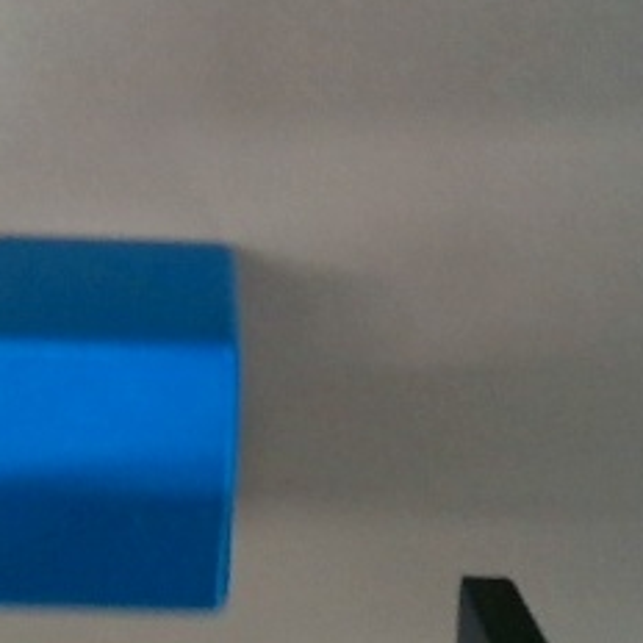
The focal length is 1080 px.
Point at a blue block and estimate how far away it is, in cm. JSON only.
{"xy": [81, 358], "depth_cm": 16.4}
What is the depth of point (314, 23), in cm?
19.6
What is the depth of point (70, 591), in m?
0.18
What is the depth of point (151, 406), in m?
0.17
